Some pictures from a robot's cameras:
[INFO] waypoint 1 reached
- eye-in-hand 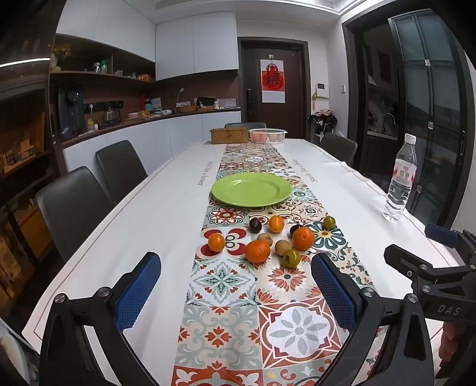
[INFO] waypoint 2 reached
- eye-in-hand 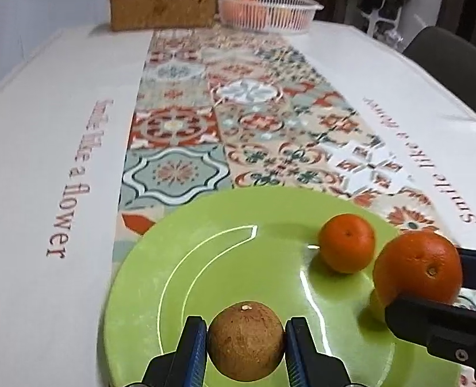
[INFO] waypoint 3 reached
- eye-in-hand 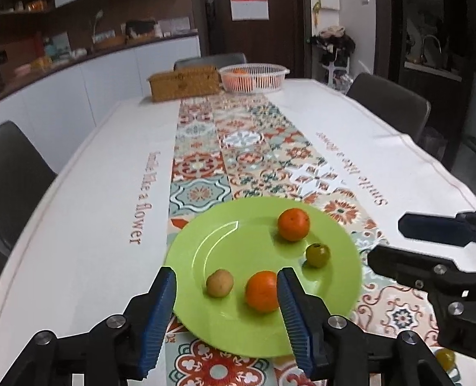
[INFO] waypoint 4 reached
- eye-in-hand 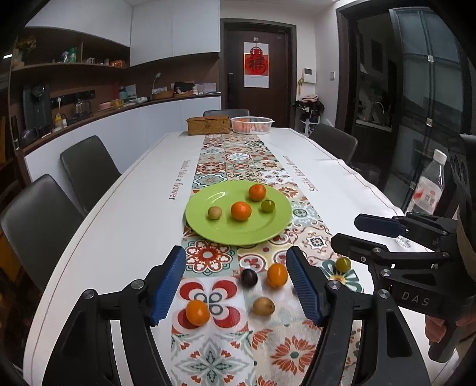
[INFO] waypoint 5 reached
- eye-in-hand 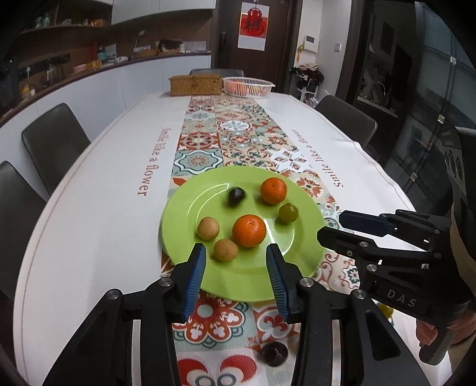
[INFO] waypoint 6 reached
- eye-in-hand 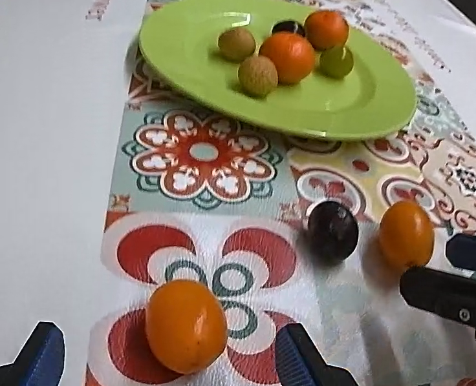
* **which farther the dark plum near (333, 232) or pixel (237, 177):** Pixel (237, 177).
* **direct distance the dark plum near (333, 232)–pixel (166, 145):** 11 cm.
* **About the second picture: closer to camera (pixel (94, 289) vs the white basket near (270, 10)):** Pixel (94, 289).
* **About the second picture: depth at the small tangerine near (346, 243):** 22 cm.
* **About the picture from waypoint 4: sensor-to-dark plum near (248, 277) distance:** 24 cm.
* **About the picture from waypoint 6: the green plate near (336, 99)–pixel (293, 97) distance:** 4 cm.
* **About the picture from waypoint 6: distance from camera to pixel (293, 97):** 27 cm.
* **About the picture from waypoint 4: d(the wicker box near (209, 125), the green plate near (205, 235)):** 86 cm.
